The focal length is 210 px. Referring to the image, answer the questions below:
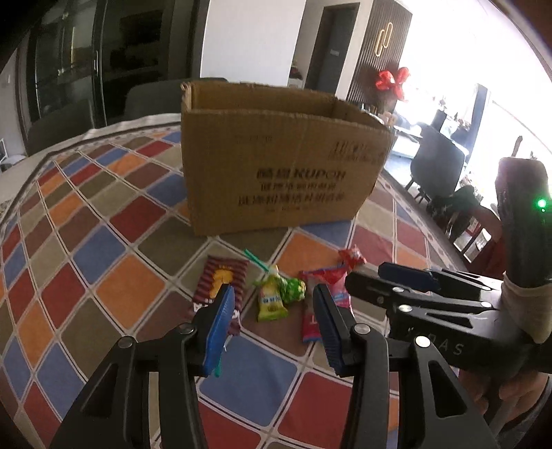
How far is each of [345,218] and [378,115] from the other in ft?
8.778

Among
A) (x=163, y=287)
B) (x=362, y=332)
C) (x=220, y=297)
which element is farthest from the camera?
(x=163, y=287)

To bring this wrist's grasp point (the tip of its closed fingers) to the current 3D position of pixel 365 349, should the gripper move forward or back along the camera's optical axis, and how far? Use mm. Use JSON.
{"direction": "back", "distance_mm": 70}

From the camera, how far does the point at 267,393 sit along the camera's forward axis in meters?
0.143

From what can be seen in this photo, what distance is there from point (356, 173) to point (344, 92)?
2.599 metres

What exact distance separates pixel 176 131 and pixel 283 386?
54.3 centimetres

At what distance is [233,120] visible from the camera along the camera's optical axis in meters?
0.143

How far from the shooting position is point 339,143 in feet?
0.607

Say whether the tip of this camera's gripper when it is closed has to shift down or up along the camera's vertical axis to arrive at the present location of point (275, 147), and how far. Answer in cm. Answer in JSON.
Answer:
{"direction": "up", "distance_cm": 11.1}

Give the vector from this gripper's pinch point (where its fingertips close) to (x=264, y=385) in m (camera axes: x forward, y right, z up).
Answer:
(0.017, -0.008, -0.093)

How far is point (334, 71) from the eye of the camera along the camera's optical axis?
2277 millimetres

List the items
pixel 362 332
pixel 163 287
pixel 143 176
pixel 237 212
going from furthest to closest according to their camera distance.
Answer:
pixel 143 176
pixel 237 212
pixel 163 287
pixel 362 332

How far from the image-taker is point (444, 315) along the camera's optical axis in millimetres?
68

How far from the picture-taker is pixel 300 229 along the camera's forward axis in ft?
0.911

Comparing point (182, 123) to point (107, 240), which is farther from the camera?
point (107, 240)

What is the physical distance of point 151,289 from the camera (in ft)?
0.611

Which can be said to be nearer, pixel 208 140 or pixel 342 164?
pixel 208 140

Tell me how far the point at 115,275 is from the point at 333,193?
0.270 m

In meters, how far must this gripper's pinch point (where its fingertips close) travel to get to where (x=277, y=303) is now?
0.067

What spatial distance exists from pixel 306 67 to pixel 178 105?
3202mm

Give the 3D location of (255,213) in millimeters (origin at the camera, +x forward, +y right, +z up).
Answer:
(234, -20, 23)

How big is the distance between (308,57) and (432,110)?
7.193ft

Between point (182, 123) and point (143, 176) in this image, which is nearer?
point (182, 123)

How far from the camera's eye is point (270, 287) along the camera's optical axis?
0.196 m

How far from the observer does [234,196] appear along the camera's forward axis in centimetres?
20.5

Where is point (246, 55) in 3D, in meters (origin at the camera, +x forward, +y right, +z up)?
(0.963, -0.166, 1.115)

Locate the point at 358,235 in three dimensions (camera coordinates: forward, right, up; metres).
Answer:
(0.290, 0.124, -0.001)
